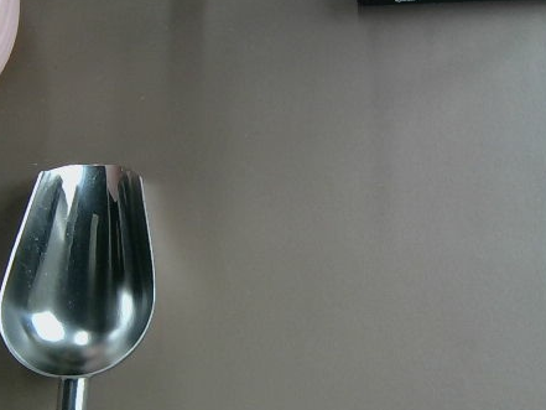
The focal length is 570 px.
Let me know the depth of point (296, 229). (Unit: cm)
41.5

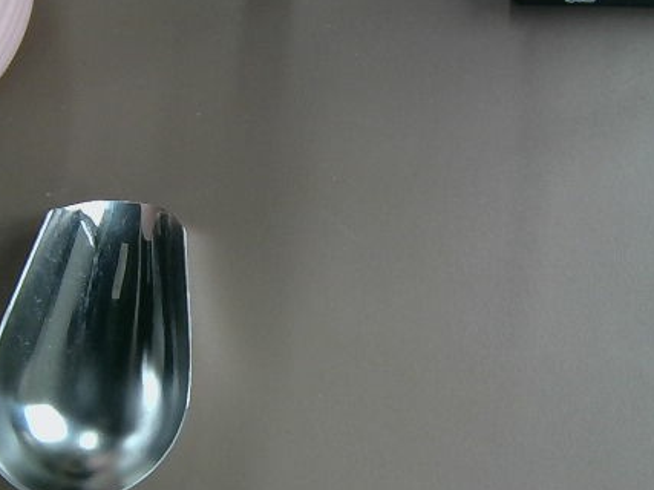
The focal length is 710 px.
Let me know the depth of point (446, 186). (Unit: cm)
37.3

